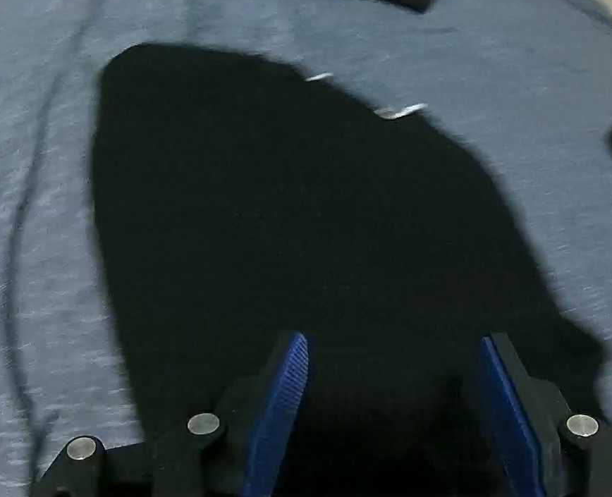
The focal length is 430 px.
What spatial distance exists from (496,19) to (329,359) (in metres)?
0.575

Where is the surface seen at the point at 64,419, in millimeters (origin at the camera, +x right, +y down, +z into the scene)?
(-124, 85, 181)

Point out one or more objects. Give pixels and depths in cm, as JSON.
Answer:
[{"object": "flat black cloth garment", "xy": [285, 237], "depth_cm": 23.7}]

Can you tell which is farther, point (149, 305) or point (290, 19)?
point (290, 19)

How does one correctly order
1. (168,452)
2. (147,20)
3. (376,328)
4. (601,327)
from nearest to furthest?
(168,452) → (376,328) → (601,327) → (147,20)

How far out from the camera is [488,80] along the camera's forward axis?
1.399 ft

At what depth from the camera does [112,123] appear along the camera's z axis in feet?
0.840

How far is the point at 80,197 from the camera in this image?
0.239m

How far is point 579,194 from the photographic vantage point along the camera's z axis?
0.356 m

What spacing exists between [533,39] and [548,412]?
2.092 ft

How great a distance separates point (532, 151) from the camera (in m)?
0.373

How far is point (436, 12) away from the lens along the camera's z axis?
493mm

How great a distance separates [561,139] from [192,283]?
403 mm

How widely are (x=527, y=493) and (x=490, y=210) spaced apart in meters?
0.245

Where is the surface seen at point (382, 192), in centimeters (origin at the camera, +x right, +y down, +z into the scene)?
(4.7, -3.5, 26.6)

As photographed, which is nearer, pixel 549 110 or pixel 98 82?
pixel 98 82

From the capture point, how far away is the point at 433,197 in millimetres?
273

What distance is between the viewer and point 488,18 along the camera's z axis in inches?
20.80
